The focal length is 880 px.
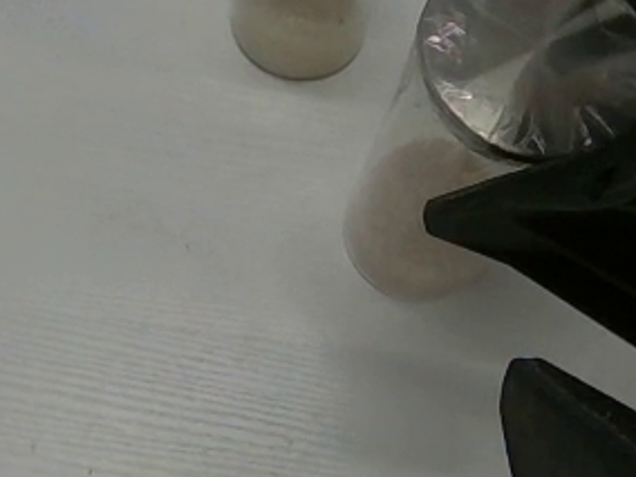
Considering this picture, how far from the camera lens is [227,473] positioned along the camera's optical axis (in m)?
0.340

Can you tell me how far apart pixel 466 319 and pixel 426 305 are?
1.8 cm

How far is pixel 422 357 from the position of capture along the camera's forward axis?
0.366 meters

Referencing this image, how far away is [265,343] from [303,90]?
11.9cm

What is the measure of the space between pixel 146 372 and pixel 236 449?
0.155 ft

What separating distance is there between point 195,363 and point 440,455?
4.15 inches

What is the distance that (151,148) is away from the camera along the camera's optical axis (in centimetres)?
38.2

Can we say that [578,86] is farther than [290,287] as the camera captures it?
No

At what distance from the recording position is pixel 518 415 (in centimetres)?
14.4

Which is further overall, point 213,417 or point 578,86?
point 213,417

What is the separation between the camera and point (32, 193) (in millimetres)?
368

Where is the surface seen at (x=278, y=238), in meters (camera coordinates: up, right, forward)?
(0.000, -0.017, 0.376)

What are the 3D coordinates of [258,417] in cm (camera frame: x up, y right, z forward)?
(-7.2, -2.4, 34.8)

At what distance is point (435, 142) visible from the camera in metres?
0.252

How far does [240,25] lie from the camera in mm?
391

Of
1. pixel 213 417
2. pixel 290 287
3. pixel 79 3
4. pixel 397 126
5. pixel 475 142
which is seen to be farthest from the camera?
pixel 79 3

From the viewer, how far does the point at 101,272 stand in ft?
1.182

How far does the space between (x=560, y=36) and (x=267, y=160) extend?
0.554ft

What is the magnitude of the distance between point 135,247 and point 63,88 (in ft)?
0.268

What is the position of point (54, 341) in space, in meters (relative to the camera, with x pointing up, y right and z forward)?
(-0.042, -0.107, 0.348)

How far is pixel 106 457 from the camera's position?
0.335 m

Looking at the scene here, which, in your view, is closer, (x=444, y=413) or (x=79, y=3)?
(x=444, y=413)

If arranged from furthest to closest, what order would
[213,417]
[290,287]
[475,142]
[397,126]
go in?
[290,287]
[213,417]
[397,126]
[475,142]
